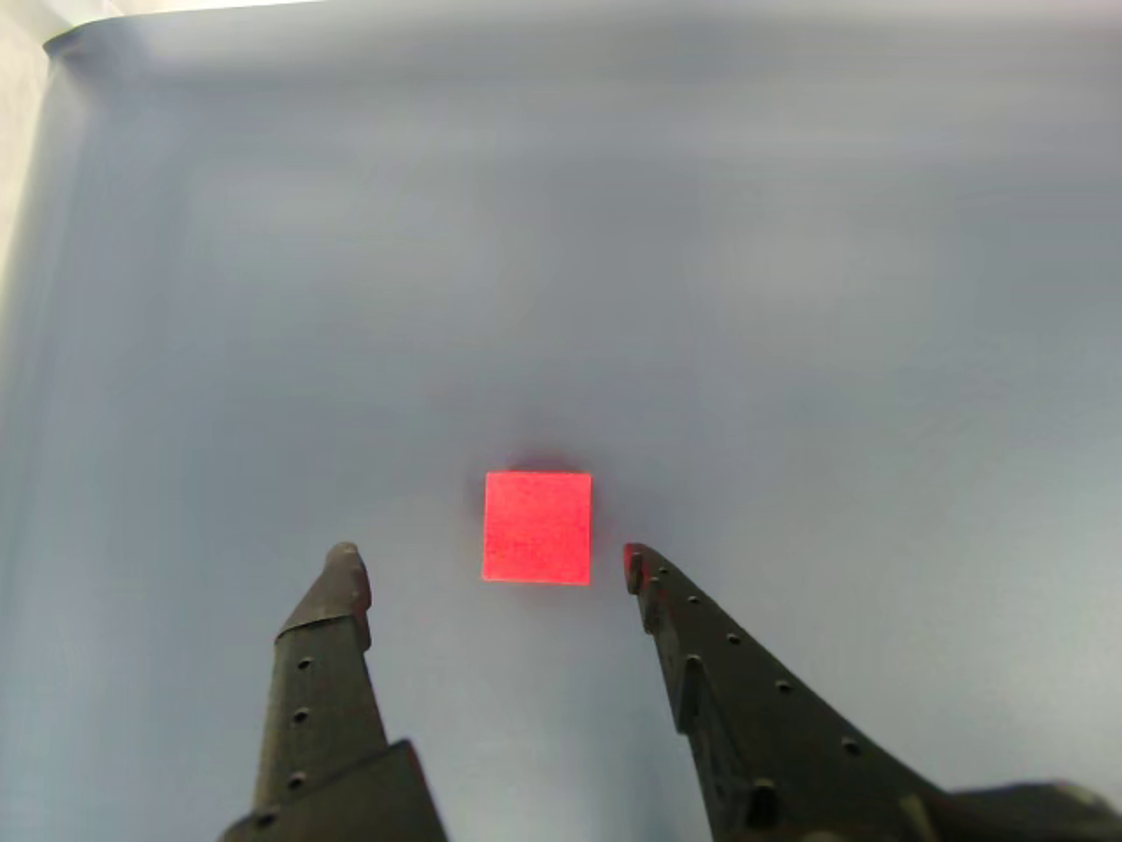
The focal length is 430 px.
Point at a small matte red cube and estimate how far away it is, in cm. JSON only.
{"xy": [537, 523], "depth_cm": 13.5}
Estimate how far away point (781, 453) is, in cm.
16.4
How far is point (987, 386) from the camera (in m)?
0.163
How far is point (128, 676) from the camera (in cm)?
16.1
